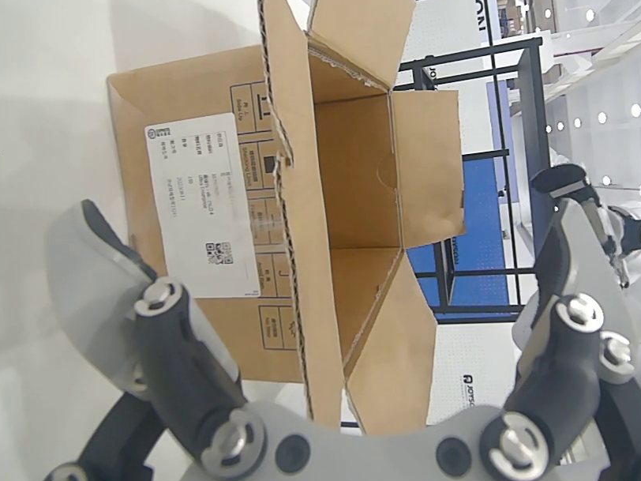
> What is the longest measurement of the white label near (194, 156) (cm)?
The actual length of the white label near (194, 156) is close to 12.8 cm.
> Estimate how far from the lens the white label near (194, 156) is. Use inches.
The depth of the white label near (194, 156) is 10.4 in.
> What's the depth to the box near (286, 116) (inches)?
The estimated depth of the box near (286, 116) from the camera is 4.9 in.
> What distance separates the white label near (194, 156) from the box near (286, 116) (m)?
distance from the white label near (194, 156) to the box near (286, 116) is roughly 0.170 m
